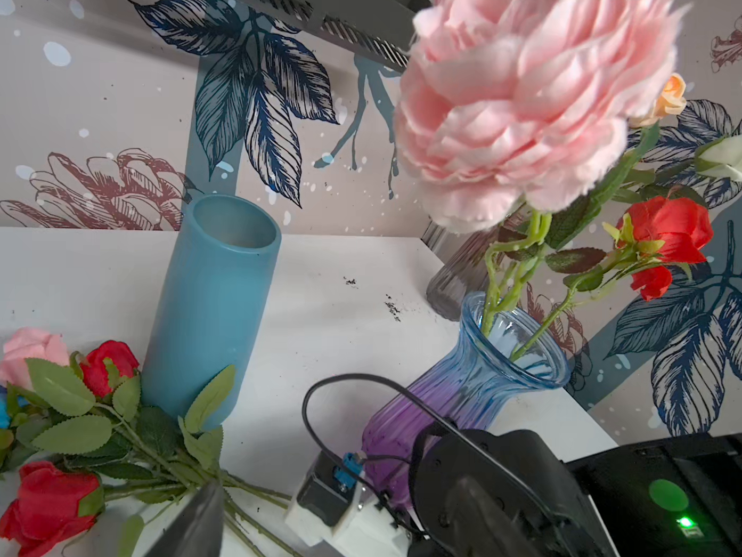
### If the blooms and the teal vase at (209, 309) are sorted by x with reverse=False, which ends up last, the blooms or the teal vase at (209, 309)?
The teal vase

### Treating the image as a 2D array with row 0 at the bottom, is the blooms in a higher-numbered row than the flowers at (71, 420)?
No

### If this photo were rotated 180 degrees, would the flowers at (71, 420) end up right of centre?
Yes

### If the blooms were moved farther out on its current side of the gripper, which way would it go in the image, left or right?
Left

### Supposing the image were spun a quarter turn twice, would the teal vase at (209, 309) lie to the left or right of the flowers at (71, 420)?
Left

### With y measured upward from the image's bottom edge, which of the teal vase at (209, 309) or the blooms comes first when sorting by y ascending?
The blooms

